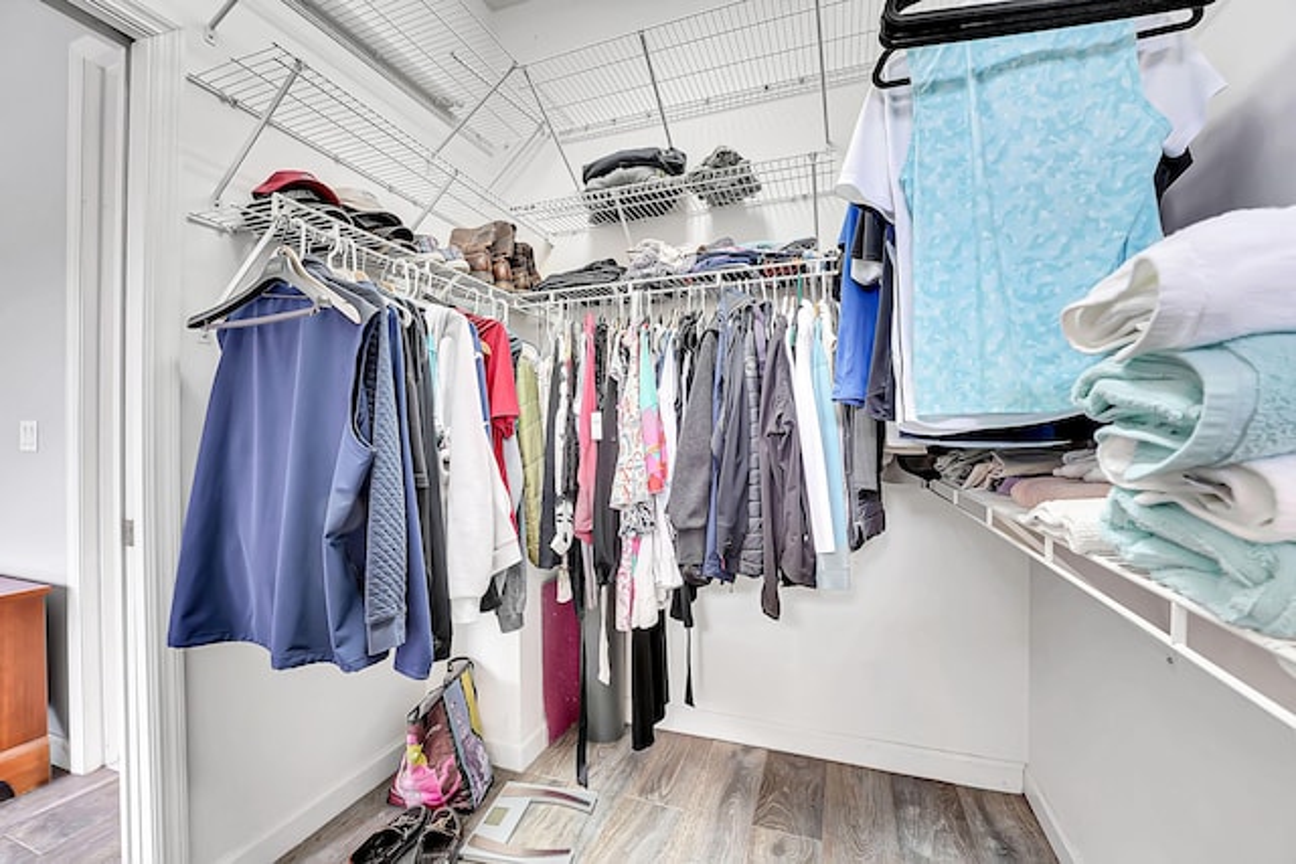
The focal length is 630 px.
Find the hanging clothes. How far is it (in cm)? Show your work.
Pixel: (306, 494)
Edge pixels: (294, 288), (302, 664)
Apparent size = √((302 - 294)² + (664 - 288)²) = 376 px
Actual size ≈ 65.8 cm
Depth = focal length · actual size / apparent size = 630 · 65.8 / 376 = 110.2 cm
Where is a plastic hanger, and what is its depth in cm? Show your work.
Pixel: (264, 282)
Edge pixels: (185, 322), (347, 298)
Apparent size = √((347 - 185)² + (322 - 298)²) = 164 px
Actual size ≈ 28.0 cm
Depth = focal length · actual size / apparent size = 630 · 28.0 / 164 = 107.6 cm
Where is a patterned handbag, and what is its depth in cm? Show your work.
Pixel: (444, 747)
Edge pixels: (434, 808), (462, 658)
Apparent size = √((462 - 434)² + (808 - 658)²) = 153 px
Actual size ≈ 41.3 cm
Depth = focal length · actual size / apparent size = 630 · 41.3 / 153 = 170.1 cm
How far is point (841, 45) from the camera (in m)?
1.85
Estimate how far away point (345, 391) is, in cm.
108.9
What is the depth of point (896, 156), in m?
0.90
